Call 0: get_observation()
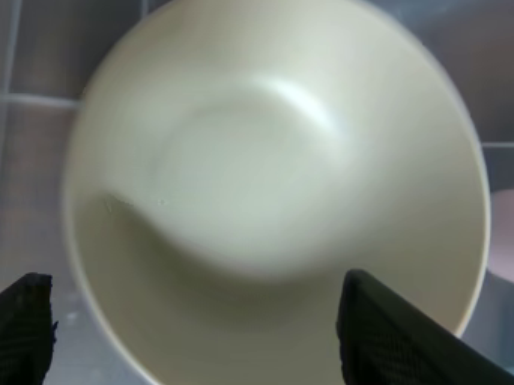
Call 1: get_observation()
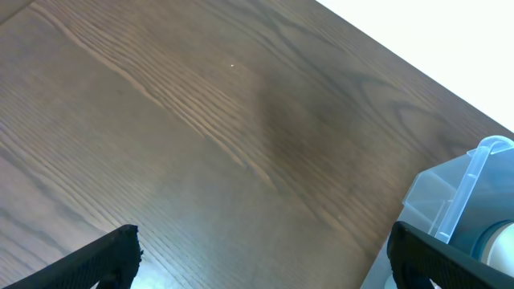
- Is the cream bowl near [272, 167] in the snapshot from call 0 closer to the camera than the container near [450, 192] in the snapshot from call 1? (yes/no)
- Yes
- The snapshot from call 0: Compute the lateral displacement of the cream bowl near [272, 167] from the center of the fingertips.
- Right by 4.4 cm
